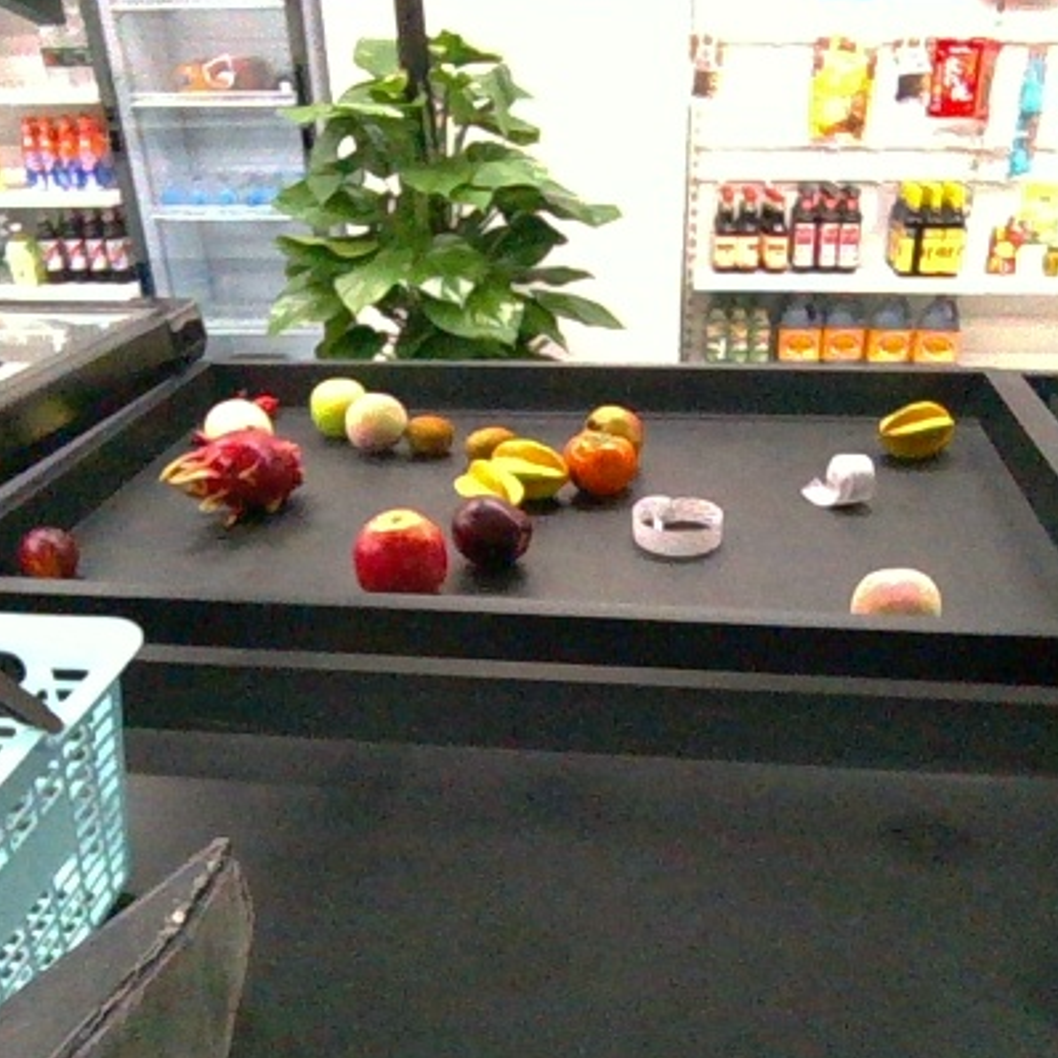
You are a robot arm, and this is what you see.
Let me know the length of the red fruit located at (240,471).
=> 128 mm
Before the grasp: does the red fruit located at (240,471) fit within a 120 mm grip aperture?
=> yes
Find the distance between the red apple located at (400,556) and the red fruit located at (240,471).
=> 268 mm
